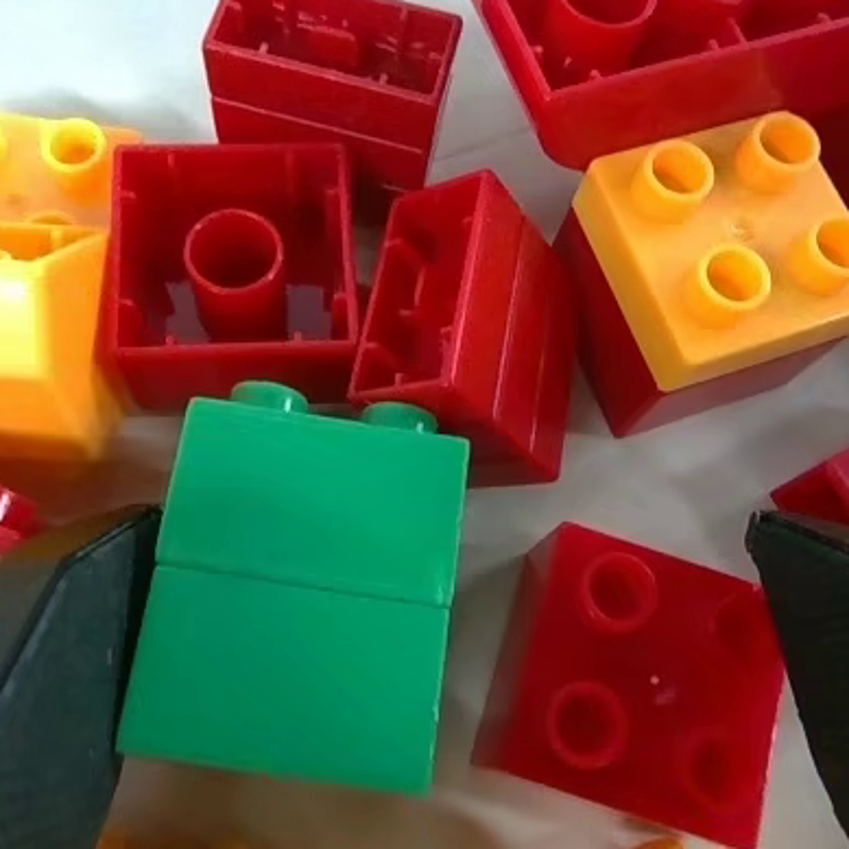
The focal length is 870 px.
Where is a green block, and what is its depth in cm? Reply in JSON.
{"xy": [269, 677], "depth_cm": 8.5}
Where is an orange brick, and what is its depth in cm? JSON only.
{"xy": [732, 249], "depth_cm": 9.9}
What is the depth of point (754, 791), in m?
0.093
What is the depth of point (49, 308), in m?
0.092
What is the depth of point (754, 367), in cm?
11.1
